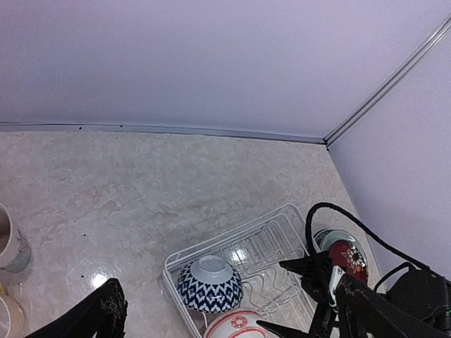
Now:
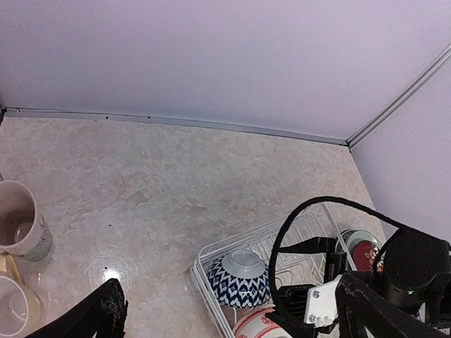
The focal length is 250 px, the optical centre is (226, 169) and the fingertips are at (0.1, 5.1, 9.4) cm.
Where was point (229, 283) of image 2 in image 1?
[197, 289]
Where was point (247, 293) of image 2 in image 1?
[215, 298]
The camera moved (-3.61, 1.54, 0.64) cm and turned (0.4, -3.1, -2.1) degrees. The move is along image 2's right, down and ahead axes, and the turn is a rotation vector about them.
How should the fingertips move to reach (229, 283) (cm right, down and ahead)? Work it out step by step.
Same point in image 1: (197, 289)
Lens distortion: too large to triangulate
Depth ≈ 33.6 cm
Right of the camera ≈ 0.5 cm
Down from the camera ≈ 16.5 cm
Offset = (right, down, depth) - fingertips = (0.5, 16.5, 33.6) - (0.1, 5.1, 9.4) = (0.4, 11.4, 24.2) cm
Between the fingers? no
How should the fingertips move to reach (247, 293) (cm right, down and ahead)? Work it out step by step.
Same point in image 1: (215, 298)
Lens distortion: too large to triangulate
Depth ≈ 32.9 cm
Right of the camera ≈ 3.1 cm
Down from the camera ≈ 17.9 cm
Offset = (right, down, depth) - fingertips = (3.1, 17.9, 32.9) - (0.1, 5.1, 9.4) = (3.0, 12.8, 23.5) cm
Between the fingers? no
